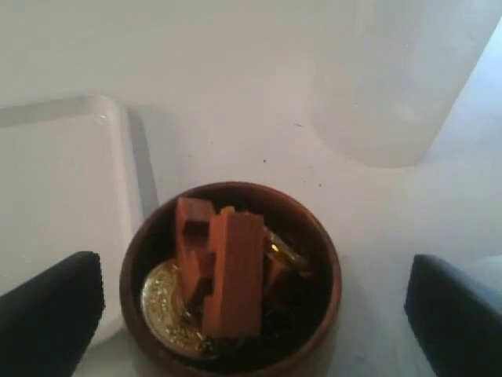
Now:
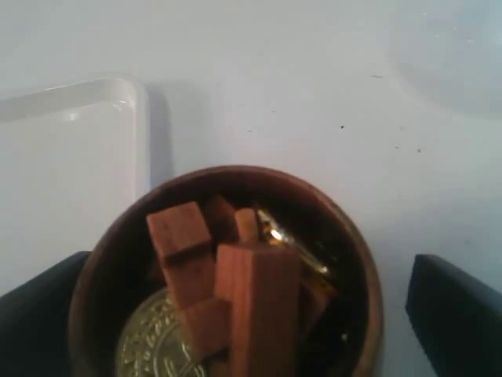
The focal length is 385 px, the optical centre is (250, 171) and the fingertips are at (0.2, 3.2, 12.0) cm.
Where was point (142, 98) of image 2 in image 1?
[124, 117]
